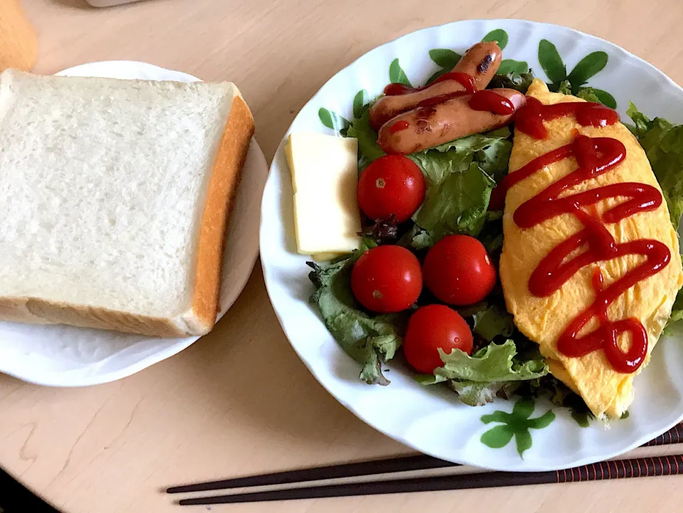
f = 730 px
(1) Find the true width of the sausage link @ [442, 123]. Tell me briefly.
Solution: The width across the sausage link @ [442, 123] works out to 1.9 cm.
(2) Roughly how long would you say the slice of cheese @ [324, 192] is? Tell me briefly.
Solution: The overall length of the slice of cheese @ [324, 192] works out to 5.5 cm.
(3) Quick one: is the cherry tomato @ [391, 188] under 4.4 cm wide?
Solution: Yes
